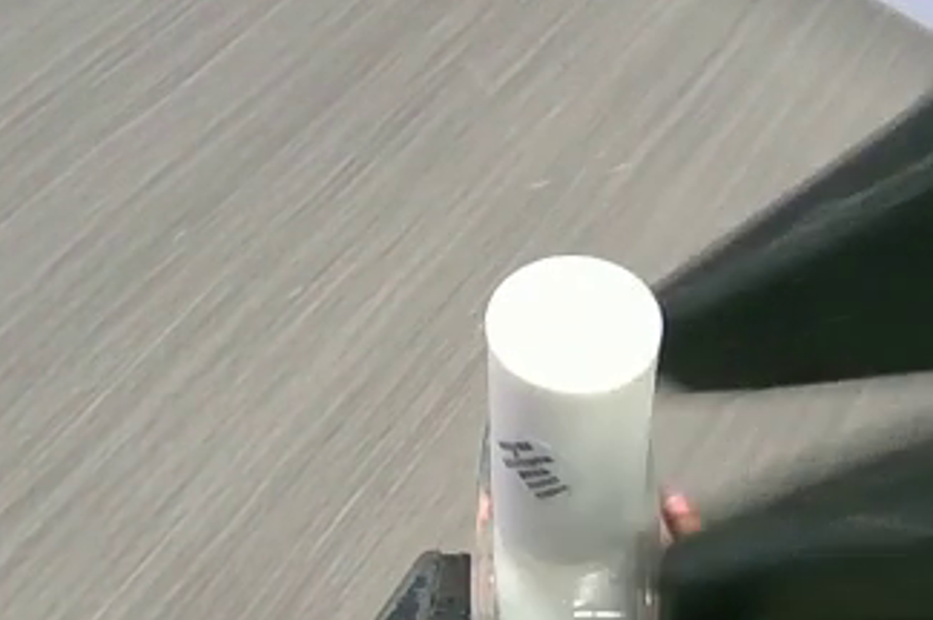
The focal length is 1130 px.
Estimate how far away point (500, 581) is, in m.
0.115
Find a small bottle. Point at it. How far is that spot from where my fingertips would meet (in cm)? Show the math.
Where the fingertips would meet: at (563, 583), depth: about 14.9 cm
Small bottle: at (569, 538), depth: about 10.7 cm
Ahead = object depth - fingertip depth = 10.7 - 14.9 = -4.2 cm
Right of the fingertips: about 0.2 cm
Down from the fingertips: about -0.9 cm
Straight-line distance = sqrt(ahead^2 + right^2 + down^2) = sqrt((-4.2)^2 + 0.2^2 + (-0.9)^2) = 4.3 cm
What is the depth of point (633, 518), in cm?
10.9
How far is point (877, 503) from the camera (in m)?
0.092
